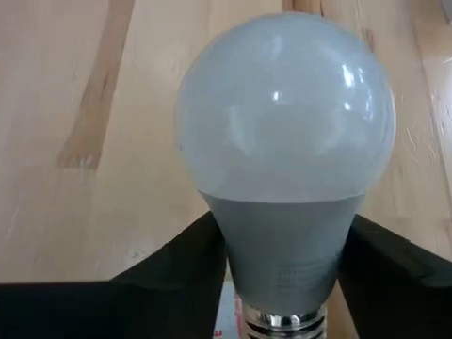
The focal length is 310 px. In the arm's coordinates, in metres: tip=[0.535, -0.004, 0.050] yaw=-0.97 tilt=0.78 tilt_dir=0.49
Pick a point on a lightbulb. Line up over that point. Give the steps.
Lightbulb: at (282, 141)
Going straight down, the gripper lands at: (287, 219)
Error right in the picture ≈ -0.010 m
Error up in the picture ≈ 0.005 m
Picture right, in the arm's axes = (cos(yaw), sin(yaw)) = (cos(-0.97), sin(-0.97)) = (0.565, -0.825)
Picture up, in the arm's axes = (-sin(yaw), cos(yaw)) = (0.825, 0.565)
Move = error right × picture right + error up × picture up = -0.010 × (0.565, -0.825) + 0.005 × (0.825, 0.565) = (-0.002, 0.011) m
Target = tip + move = (0.535, -0.004) + (-0.002, 0.011) = (0.533, 0.007) m
Length of the move = √((-0.002)² + 0.011²) = 0.011 m
Lined up already (within 0.02 m)? 0.011 < 0.02, so yes
